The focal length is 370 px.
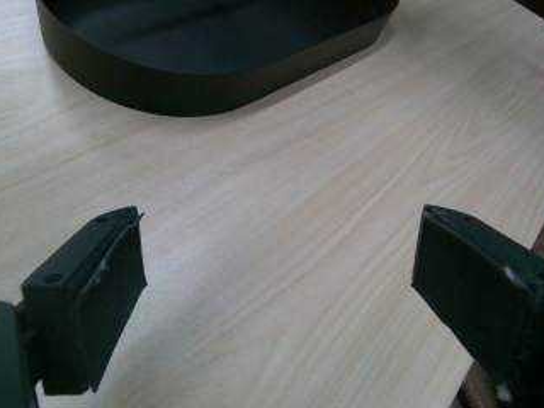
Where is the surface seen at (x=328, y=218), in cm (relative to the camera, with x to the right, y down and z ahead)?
(2.9, 0.8, 19.7)

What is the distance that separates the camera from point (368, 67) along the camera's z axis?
0.294 metres

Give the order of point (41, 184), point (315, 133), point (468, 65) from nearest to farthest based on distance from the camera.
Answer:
1. point (41, 184)
2. point (315, 133)
3. point (468, 65)

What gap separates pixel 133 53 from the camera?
0.216 meters

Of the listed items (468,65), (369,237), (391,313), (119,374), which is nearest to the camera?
(119,374)

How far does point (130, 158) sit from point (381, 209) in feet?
0.453

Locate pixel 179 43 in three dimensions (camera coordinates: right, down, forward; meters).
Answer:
(-0.060, -0.104, 0.234)

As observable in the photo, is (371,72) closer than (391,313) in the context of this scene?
No

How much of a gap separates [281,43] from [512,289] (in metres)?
0.244

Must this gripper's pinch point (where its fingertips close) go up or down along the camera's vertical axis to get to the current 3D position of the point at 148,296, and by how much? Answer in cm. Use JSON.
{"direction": "down", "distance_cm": 3.0}

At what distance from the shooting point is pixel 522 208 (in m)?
0.255

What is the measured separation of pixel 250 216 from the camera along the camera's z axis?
7.14 inches

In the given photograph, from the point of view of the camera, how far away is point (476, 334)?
79 millimetres

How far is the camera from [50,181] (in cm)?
15.7

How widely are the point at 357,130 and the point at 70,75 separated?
0.175 meters

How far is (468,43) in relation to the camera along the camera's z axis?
379 millimetres

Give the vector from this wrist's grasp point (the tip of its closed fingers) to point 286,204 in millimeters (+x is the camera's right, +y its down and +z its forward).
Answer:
(6, -7, 79)

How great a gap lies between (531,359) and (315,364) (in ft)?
0.314

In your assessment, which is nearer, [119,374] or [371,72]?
[119,374]

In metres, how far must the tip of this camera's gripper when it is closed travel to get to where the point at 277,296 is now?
0.059

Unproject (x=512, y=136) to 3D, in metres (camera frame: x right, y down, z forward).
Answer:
(0.188, -0.053, 0.303)

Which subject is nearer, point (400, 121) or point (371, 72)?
point (400, 121)

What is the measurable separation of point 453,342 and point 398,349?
31mm

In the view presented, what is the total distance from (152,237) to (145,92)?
0.254 ft

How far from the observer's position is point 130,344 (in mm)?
133

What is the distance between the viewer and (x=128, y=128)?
186mm

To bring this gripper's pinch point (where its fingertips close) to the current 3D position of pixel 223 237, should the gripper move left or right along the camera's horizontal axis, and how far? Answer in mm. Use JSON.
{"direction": "left", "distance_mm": 23}
